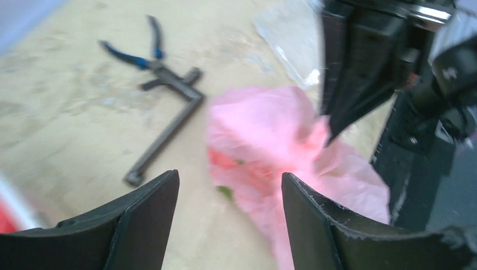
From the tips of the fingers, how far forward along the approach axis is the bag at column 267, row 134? About 7 centimetres.
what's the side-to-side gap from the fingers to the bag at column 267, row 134 3 centimetres right.
